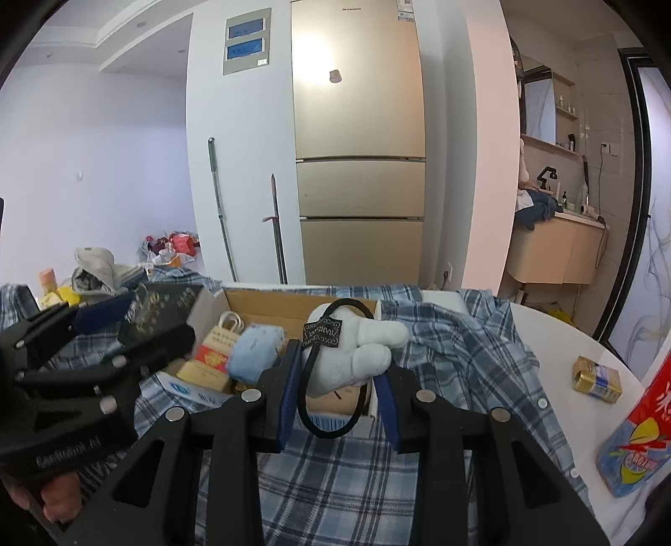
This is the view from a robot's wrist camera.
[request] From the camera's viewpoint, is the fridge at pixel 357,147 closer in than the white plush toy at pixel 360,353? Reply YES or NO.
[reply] NO.
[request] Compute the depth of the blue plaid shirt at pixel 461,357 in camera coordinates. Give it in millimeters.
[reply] 265
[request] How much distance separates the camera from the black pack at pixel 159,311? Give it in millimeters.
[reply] 130
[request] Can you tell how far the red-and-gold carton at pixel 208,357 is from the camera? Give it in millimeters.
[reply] 253
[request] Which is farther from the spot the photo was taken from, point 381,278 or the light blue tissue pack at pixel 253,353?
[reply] point 381,278
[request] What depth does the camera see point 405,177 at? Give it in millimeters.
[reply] 945
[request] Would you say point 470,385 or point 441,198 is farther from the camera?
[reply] point 441,198
